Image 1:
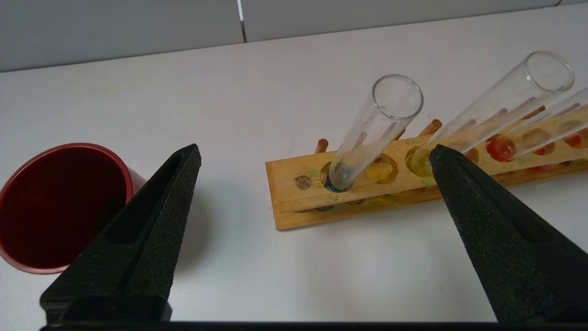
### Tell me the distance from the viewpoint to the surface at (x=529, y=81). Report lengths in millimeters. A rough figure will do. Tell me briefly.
Depth: 106 millimetres.

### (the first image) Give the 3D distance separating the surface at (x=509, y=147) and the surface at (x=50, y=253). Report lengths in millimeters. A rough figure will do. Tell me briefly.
roughly 324 millimetres

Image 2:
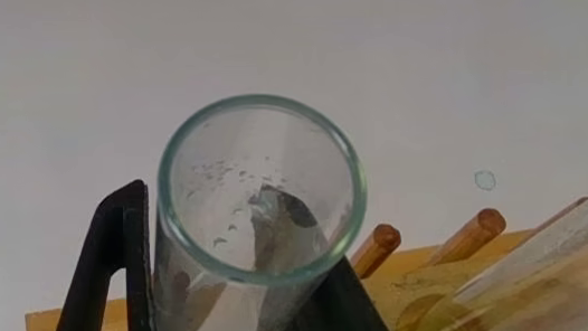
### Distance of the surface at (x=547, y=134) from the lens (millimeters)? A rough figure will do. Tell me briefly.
Depth: 328 millimetres.

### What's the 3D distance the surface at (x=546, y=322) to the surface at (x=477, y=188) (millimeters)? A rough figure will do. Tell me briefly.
They're about 184 millimetres apart.

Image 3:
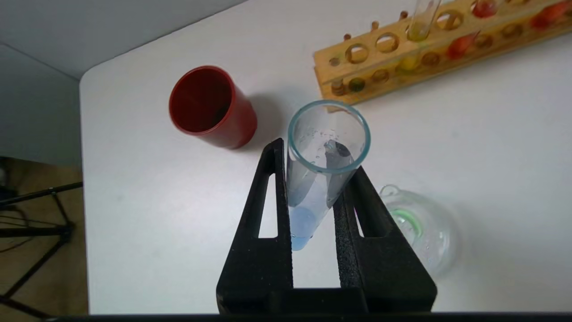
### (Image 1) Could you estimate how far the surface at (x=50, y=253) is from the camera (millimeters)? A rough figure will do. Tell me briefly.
I'd estimate 200 millimetres.

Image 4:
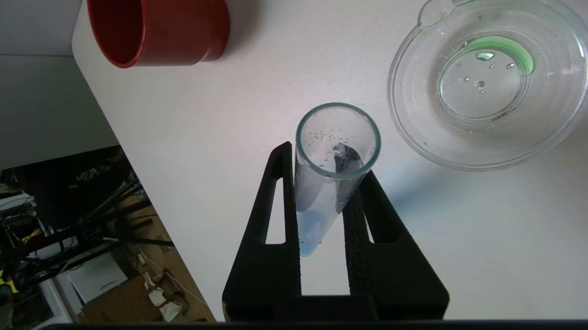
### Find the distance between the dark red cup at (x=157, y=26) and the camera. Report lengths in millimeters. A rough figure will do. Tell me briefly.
Looks like 214 millimetres.

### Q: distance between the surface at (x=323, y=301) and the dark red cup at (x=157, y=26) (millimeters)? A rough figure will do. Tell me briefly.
approx 224 millimetres

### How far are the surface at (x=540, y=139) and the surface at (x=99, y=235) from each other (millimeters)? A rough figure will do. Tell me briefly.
approx 1428 millimetres

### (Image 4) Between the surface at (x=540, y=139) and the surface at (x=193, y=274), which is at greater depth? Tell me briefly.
The surface at (x=193, y=274) is more distant.

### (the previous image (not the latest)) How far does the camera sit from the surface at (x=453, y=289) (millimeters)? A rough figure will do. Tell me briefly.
It's 296 millimetres away.

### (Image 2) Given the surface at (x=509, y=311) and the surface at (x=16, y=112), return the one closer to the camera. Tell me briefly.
Closer: the surface at (x=509, y=311)

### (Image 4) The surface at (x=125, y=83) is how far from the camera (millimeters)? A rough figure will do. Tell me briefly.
Roughly 407 millimetres from the viewpoint.

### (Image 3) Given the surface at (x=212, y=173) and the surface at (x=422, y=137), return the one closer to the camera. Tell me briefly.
Should be the surface at (x=422, y=137).

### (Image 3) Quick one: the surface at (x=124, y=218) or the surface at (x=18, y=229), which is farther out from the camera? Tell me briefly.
It's the surface at (x=18, y=229).

